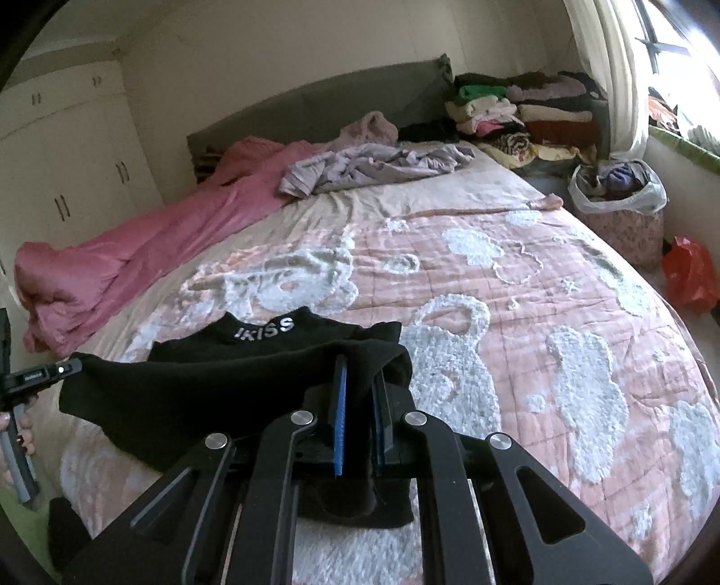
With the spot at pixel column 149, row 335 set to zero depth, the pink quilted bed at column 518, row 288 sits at -0.133 metres.
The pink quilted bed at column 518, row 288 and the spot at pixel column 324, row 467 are 0.345 metres apart.
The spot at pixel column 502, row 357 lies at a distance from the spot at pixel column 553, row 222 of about 0.366 metres.
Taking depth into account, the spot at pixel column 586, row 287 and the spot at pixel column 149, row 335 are 0.772 metres apart.
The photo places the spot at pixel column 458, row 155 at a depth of 0.792 metres.
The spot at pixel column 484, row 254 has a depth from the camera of 0.403 metres.
